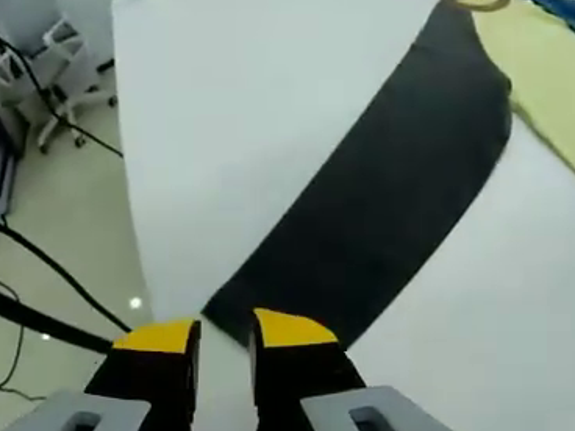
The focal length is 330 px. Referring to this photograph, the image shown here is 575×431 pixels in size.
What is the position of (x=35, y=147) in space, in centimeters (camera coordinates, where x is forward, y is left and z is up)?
(174.0, 169.5, 40.9)

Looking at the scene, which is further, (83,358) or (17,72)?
(17,72)

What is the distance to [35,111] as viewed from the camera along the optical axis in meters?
1.78

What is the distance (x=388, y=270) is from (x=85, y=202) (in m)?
1.56

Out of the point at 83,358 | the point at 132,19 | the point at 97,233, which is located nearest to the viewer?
the point at 132,19

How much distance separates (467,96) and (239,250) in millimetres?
240

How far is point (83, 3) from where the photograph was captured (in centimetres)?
169.4

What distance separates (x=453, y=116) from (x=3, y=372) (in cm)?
172.5

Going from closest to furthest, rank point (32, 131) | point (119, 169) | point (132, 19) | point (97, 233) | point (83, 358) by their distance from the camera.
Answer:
point (132, 19)
point (83, 358)
point (97, 233)
point (119, 169)
point (32, 131)

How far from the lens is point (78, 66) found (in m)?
1.67

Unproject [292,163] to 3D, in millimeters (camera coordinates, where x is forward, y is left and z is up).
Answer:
(267, -5, 42)

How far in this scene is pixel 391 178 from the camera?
240mm

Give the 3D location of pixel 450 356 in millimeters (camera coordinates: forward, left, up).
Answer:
(172, -102, -88)

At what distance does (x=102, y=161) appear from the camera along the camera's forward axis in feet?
4.91

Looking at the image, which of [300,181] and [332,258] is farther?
[300,181]

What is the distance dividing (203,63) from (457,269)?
359 millimetres

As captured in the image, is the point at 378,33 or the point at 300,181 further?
the point at 378,33

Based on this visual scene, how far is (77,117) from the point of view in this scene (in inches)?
69.45

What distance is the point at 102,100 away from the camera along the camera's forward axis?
1806 millimetres

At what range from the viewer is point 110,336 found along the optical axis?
1.02 metres

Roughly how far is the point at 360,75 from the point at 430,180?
13.9 centimetres

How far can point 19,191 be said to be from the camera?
1535 mm

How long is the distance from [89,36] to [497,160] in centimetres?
266.4
